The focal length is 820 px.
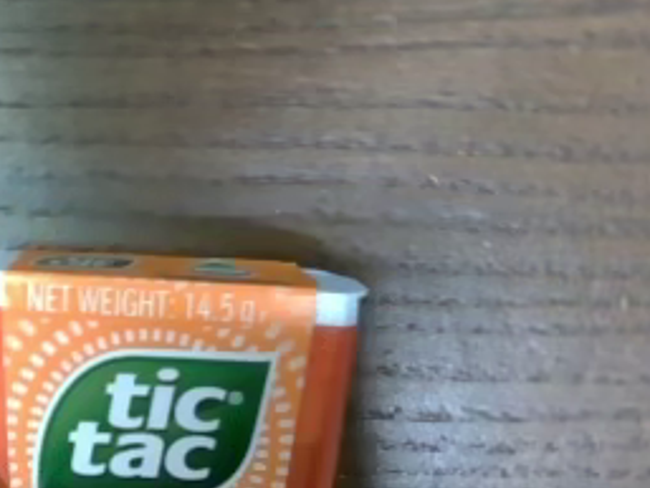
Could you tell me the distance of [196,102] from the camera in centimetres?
8.6

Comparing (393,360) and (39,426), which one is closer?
(39,426)

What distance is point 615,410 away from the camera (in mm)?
101

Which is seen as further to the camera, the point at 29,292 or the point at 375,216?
the point at 375,216

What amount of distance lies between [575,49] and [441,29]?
0.56 inches

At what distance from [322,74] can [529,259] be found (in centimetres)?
3.0

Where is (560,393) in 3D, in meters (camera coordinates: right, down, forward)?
(0.026, 0.017, 0.099)

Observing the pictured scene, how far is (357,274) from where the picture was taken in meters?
0.092

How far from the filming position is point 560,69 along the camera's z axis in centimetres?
9.5

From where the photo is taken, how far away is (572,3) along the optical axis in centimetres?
9.4

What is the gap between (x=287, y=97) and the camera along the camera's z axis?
0.088m

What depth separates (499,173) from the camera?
0.095m

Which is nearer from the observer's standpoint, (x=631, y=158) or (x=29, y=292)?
(x=29, y=292)

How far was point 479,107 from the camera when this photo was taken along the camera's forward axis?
0.093m

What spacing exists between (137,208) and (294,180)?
0.017m

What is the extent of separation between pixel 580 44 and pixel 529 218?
0.018m

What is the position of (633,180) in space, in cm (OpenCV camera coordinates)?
(3.2, -0.6, 9.8)

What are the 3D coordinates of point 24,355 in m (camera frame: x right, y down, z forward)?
(-0.026, 0.010, 0.069)

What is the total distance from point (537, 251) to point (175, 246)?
39mm

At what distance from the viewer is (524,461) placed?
0.326ft

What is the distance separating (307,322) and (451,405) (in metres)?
0.030
